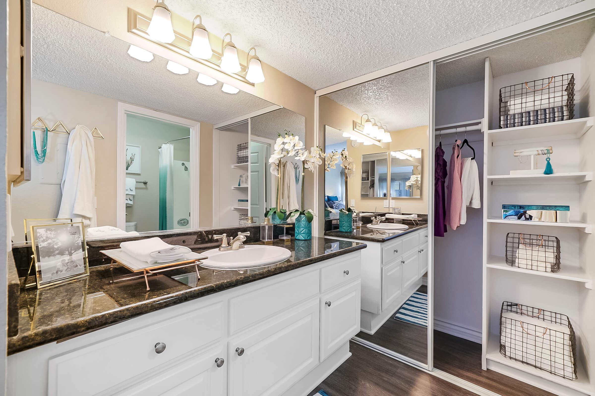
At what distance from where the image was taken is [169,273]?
3.87ft

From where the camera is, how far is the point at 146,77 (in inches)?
57.2

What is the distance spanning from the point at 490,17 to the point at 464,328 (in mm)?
2352

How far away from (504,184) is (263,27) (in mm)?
2123

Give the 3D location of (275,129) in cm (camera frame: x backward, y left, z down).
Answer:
(-218, 18, -56)

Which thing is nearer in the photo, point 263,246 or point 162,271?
point 162,271

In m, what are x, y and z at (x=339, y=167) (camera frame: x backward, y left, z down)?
(-2.59, -0.41, -0.30)

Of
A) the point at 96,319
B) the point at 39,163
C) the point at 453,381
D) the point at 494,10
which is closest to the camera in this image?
the point at 96,319

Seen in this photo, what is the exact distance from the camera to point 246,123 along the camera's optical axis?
1.98 metres

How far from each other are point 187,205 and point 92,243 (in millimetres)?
524

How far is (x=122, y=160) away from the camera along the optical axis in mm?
1367

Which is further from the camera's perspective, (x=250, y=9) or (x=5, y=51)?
(x=250, y=9)

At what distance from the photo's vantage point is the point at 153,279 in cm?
110

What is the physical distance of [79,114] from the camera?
4.01 feet

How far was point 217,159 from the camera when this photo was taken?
1.81 meters

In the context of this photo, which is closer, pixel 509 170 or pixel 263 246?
pixel 263 246

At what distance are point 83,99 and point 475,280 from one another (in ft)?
9.81

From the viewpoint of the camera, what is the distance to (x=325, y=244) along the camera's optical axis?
1912 millimetres

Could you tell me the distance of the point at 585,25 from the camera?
1.53 metres

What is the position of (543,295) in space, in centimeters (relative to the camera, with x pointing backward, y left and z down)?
(-194, -180, 71)

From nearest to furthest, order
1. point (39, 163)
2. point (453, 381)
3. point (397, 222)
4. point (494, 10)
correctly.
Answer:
point (39, 163) → point (494, 10) → point (453, 381) → point (397, 222)

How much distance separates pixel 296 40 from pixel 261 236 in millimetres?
1410

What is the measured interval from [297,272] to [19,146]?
1155 millimetres
